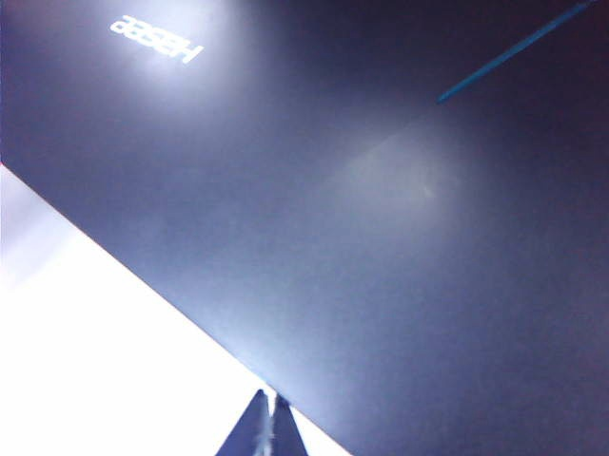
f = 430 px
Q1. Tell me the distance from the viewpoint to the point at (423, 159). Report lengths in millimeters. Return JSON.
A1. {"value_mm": 122}

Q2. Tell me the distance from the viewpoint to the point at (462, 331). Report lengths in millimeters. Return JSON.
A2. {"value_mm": 97}

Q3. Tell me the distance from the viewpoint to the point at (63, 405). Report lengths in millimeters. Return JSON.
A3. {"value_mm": 166}

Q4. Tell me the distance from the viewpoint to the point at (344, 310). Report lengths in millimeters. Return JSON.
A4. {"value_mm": 104}

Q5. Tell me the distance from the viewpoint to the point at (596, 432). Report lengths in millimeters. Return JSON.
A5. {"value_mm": 83}

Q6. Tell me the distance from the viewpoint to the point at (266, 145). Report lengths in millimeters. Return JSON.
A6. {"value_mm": 133}

